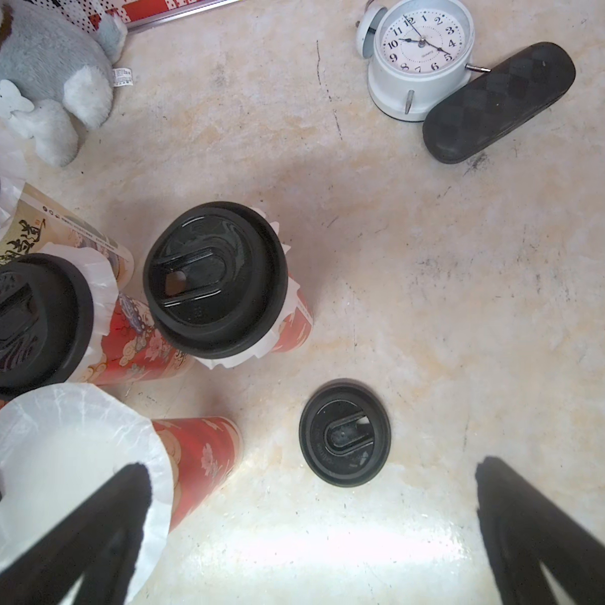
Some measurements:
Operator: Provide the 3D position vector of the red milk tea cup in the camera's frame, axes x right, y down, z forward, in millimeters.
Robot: [-82, 113, 266]
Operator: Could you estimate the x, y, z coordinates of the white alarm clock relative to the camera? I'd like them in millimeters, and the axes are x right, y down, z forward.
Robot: [119, -252, 365]
